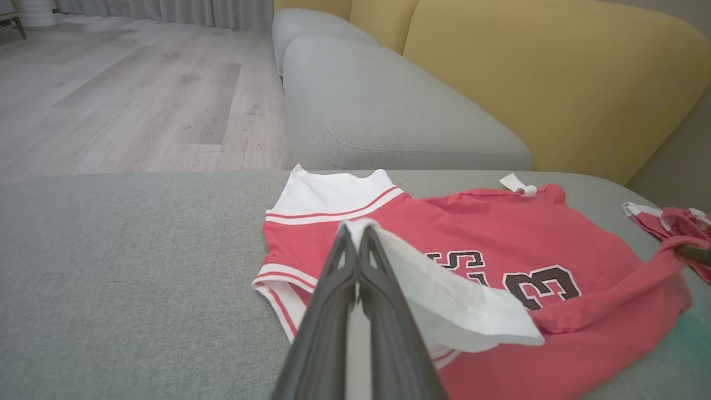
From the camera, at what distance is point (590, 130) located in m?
0.605

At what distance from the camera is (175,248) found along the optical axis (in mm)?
232

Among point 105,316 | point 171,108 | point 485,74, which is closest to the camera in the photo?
point 105,316

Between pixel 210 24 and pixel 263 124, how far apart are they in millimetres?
2450

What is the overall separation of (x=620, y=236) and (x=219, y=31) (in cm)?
334.8

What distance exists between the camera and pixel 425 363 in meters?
0.056

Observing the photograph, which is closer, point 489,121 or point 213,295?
point 213,295

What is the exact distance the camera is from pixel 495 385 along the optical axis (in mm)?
181

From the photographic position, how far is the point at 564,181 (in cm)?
48.8

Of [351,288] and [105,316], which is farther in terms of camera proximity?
[105,316]

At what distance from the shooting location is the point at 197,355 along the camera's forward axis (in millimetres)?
170

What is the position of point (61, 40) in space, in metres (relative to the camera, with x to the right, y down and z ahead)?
(-2.072, -1.203, 1.763)

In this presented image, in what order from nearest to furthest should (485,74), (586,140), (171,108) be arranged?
(586,140) < (485,74) < (171,108)

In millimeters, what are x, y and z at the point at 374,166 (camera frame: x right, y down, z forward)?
(38, -89, 539)

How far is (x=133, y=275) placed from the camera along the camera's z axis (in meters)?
0.206

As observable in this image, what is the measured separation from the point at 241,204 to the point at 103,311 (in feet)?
0.476

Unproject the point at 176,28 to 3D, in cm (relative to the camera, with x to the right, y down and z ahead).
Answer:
(-168.1, -172.5, 247.7)

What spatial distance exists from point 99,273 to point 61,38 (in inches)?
111.83

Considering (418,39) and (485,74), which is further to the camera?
(418,39)

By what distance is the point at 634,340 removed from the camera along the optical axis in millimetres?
217

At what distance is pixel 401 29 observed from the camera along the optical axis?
142.0 centimetres

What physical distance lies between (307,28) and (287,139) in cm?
70.9

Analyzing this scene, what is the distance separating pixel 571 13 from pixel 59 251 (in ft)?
3.404
